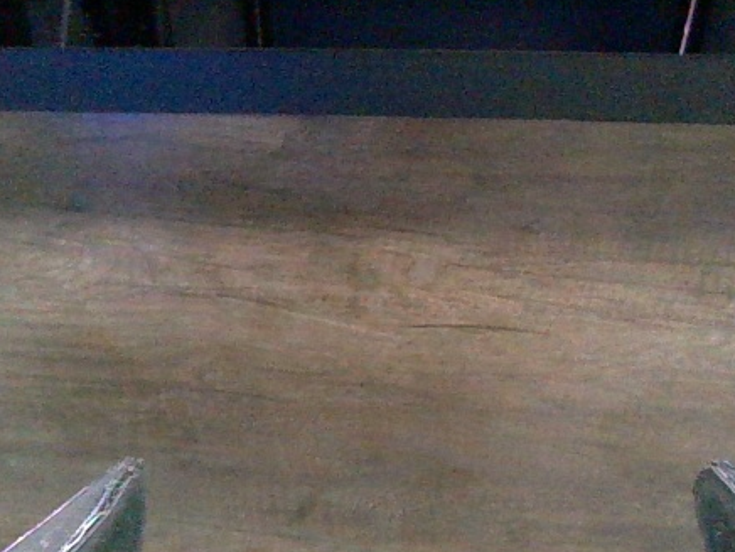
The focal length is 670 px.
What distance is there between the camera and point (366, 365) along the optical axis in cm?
41.1

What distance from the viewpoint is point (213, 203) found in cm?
37.5

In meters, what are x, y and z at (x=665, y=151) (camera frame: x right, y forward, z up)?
(0.148, 0.341, 0.062)

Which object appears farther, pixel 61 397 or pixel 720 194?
pixel 61 397

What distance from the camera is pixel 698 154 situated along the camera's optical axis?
13.39 inches

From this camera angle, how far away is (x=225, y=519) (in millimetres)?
481

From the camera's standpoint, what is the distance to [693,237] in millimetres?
358

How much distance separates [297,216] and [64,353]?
18.2cm

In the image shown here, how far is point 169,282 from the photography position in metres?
0.397

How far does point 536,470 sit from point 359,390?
0.424 feet

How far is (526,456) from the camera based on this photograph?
42.9cm

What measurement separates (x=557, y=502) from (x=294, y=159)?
0.929 ft

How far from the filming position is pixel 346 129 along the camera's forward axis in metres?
0.352

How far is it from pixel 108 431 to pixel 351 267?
8.28 inches

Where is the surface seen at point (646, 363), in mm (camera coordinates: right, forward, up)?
(164, 393, -52)

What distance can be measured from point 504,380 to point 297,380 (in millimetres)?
128

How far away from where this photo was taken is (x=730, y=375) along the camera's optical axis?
390 millimetres

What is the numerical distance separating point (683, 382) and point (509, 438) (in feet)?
0.357

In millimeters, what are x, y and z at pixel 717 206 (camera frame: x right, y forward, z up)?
(181, 351, 35)
